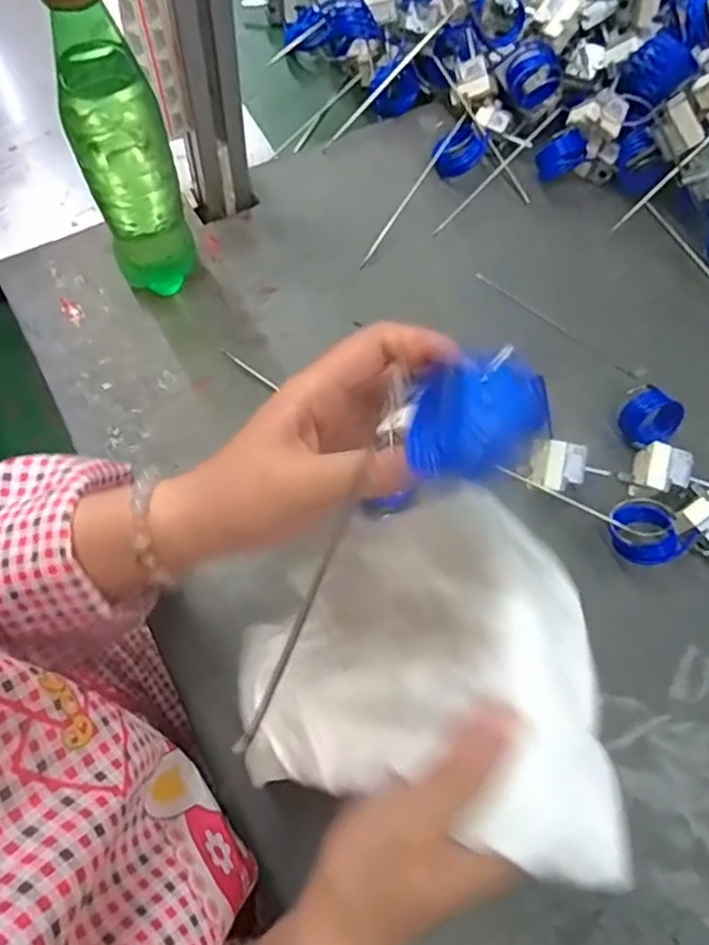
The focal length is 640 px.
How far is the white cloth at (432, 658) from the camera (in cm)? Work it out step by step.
Endpoints: (472, 486), (472, 850)
True size ~ 16.6 cm
Size in pixels = 850 - 486 = 364 px
Distance from the camera = focal length * true size / size in pixels = 640 * 16.6 / 364 = 29.2 cm
